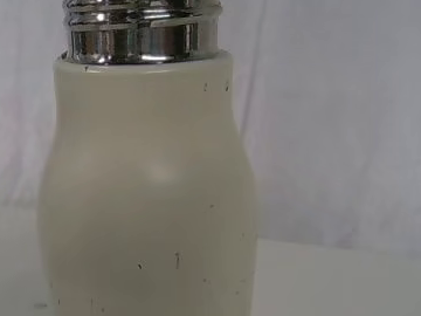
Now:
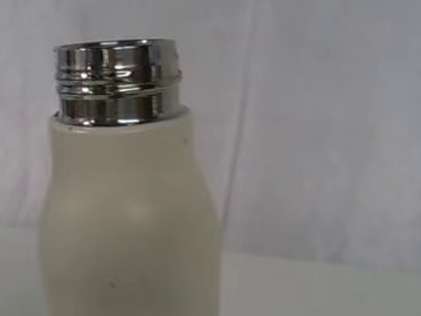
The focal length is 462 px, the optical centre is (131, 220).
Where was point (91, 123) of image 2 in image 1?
[108, 60]
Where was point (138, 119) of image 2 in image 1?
[167, 57]
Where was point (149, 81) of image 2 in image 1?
[182, 7]
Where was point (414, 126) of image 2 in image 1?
out of view
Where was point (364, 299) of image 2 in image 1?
[380, 287]
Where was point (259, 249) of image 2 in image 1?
[265, 234]
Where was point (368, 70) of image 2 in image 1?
[390, 43]
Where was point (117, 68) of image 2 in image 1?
out of view
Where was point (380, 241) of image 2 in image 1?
[393, 227]
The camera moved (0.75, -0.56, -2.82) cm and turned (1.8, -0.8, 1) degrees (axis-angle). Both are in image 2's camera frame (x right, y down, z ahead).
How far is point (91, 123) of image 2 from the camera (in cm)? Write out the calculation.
Same point in image 1: (108, 60)
Lens distortion: small
Corrected for the turn = (108, 60) rotated by (-1.8, 0.8, -1) degrees = (112, 77)
Disparity in y = 77 − 123 = -46 px
Pixels from centre = 77 − 220 = -143 px
Depth = (focal length × move down − pixels from centre × move ahead) / disparity = (462 × (-0.56) − (-143) × (-2.82)) / (-46) = (-258.72 − 403.26) / (-46) = -661.98 / (-46) = 14.4 cm
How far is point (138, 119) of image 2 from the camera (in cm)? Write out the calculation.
Same point in image 1: (167, 57)
Lens distortion: small
Corrected for the turn = (167, 57) rotated by (-1.8, 0.8, -1) degrees = (170, 72)
Disparity in y = 72 − 119 = -47 px
Pixels from centre = 72 − 220 = -148 px
Depth = (focal length × move down − pixels from centre × move ahead) / disparity = (462 × (-0.56) − (-148) × (-2.82)) / (-47) = (-258.72 − 417.36) / (-47) = -676.08 / (-47) = 14.4 cm
